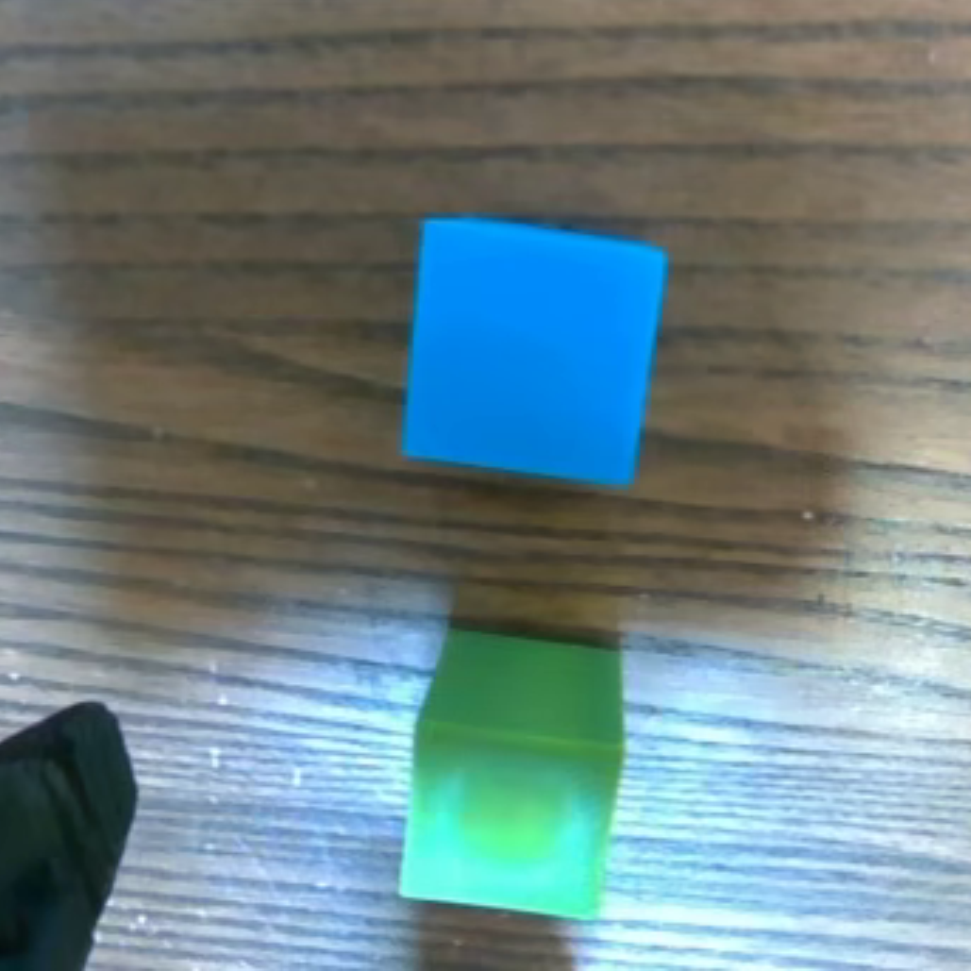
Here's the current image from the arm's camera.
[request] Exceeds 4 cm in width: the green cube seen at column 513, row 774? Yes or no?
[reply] no
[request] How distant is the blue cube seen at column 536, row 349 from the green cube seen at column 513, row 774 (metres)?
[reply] around 0.05 m
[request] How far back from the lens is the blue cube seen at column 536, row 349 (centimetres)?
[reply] around 10 cm
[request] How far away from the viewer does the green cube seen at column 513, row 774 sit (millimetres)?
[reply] around 114 mm
